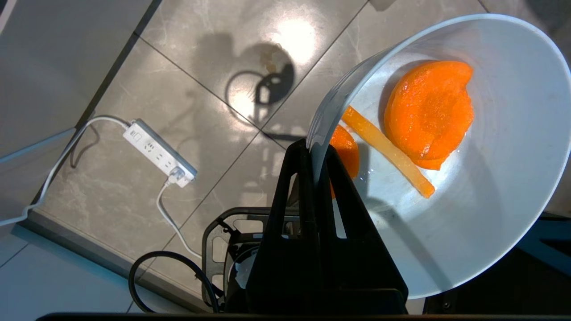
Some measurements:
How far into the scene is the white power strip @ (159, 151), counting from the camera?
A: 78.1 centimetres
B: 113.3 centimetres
A

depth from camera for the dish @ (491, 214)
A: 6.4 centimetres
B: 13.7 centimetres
B

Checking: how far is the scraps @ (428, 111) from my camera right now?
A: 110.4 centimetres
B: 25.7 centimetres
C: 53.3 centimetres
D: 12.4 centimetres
D

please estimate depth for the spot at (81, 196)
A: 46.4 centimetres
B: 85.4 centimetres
B

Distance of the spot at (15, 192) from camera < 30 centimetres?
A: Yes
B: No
B

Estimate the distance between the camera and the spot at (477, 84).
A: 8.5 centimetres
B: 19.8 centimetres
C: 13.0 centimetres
C

